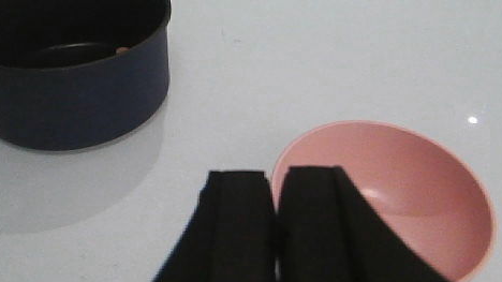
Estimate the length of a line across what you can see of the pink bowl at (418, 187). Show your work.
Real span ~ 13.3 cm
Edge pixels: (291, 143), (494, 234)
Span in the image = sqrt((494 - 291)**2 + (234 - 143)**2) = 222 px
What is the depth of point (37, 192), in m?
0.382
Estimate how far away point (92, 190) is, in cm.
38.8
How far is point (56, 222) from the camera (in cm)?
36.3
